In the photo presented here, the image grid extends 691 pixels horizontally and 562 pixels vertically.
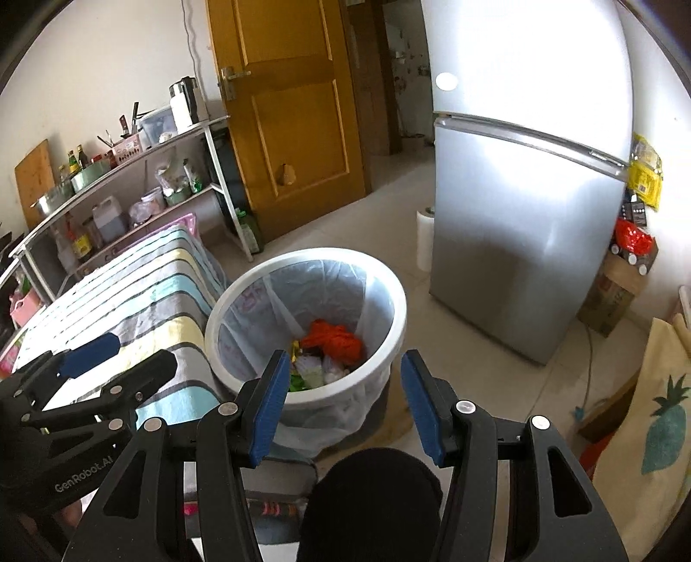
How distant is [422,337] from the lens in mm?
809

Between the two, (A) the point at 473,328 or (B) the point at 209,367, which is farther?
(A) the point at 473,328

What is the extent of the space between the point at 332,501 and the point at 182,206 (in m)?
1.460

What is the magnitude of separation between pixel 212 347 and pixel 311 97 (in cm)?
139.9

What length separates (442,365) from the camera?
0.718 m

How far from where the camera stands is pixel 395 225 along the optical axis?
1.384 metres

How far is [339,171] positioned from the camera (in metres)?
1.495

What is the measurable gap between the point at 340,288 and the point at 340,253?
0.189 feet

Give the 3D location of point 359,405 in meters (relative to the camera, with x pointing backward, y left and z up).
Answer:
(-0.234, -0.014, -0.107)

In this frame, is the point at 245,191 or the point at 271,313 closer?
the point at 271,313

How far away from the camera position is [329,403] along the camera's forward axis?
0.217 m

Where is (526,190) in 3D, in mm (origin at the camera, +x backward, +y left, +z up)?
(-441, -389, 214)

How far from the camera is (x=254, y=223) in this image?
1.283 metres

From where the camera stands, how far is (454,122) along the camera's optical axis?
0.500 metres

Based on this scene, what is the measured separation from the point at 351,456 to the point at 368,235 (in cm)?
117.0

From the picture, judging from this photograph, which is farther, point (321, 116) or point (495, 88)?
point (321, 116)

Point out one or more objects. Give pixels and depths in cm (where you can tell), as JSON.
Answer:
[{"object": "trash", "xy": [330, 342], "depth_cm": 39.8}, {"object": "clear liner bag", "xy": [371, 298]}]

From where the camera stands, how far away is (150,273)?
0.351 m
